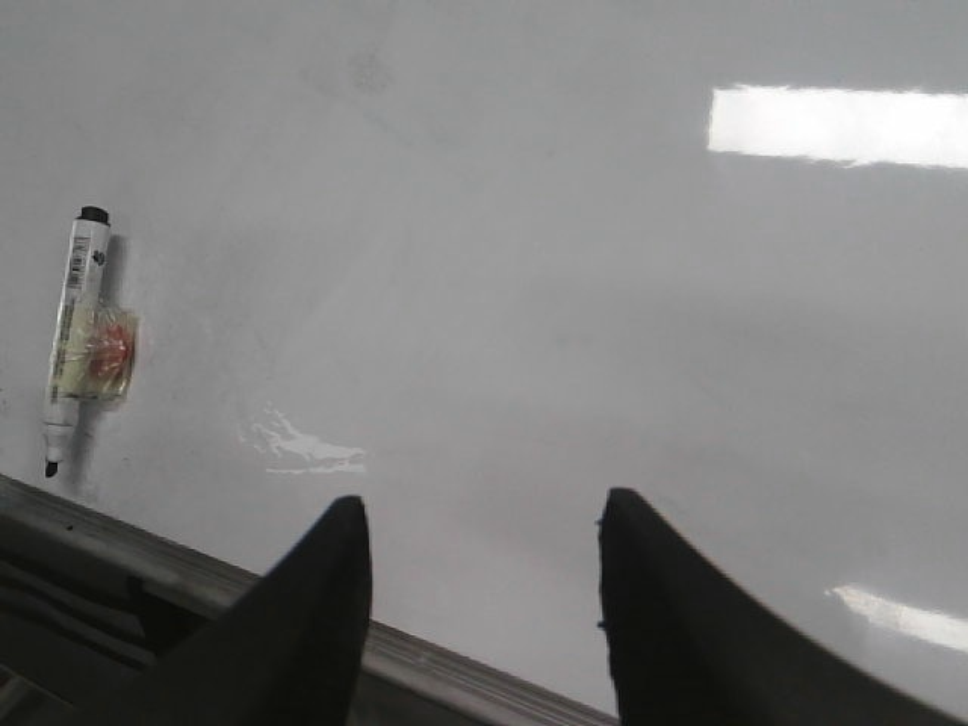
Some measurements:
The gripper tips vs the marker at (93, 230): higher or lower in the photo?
lower
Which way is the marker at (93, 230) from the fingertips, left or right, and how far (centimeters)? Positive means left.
+19.3
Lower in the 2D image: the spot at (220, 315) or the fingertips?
the fingertips
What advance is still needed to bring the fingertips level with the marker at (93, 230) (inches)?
10.7
